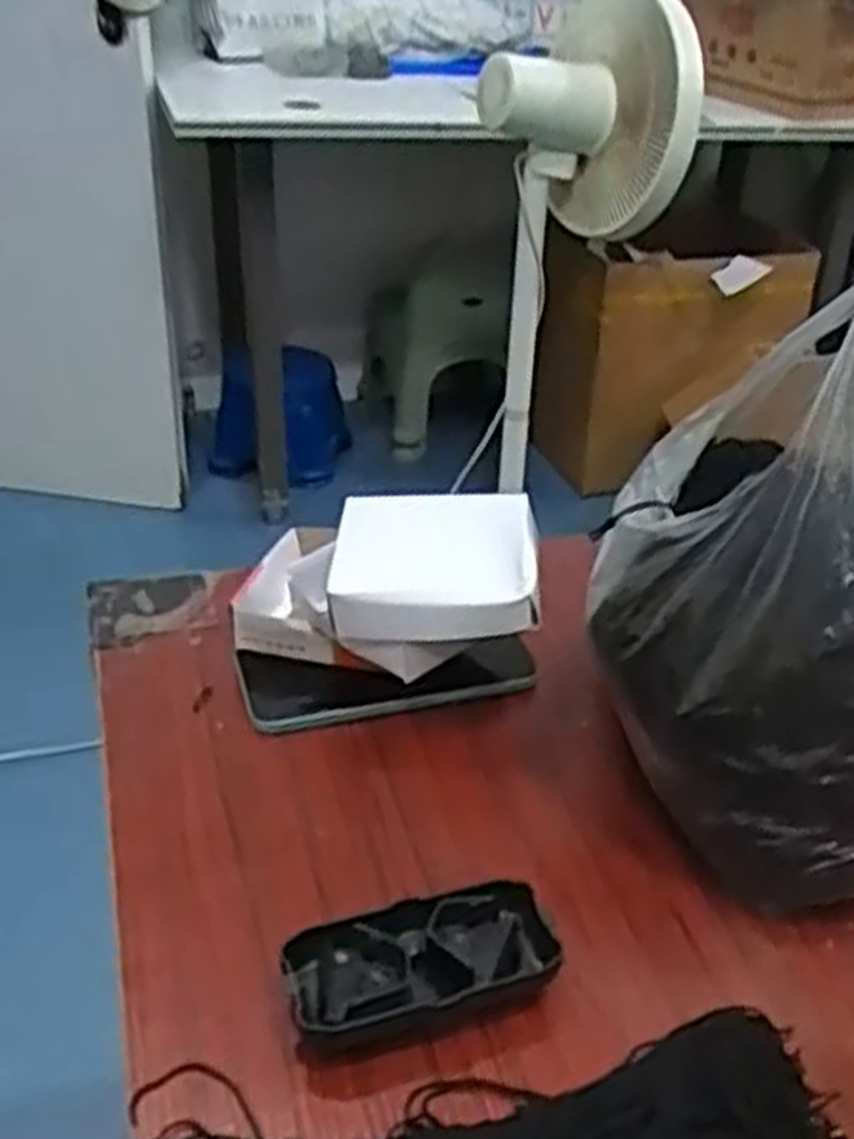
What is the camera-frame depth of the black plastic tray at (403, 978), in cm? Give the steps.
Edges: (289, 1007), (554, 930)
Real size across the view ~ 11.4 cm
Apparent size = sqrt((554 - 289)**2 + (1007 - 930)**2) = 276 px
Focal length ~ 1160 px
Distance = focal length * real size / apparent size = 1160 * 11.4 / 276 = 47.9 cm
